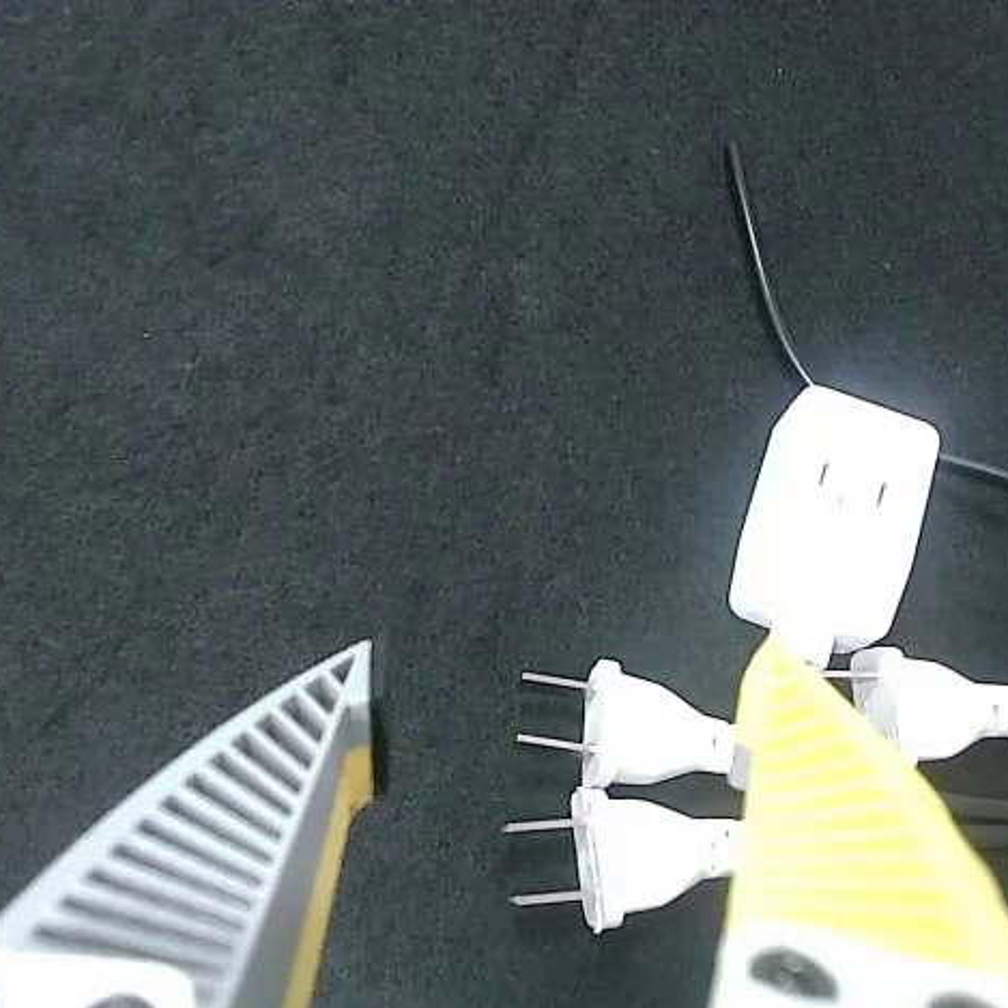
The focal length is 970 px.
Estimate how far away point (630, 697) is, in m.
0.185
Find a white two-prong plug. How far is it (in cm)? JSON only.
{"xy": [923, 708], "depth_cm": 18.6}
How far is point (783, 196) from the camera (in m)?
0.239
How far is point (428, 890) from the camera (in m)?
0.183
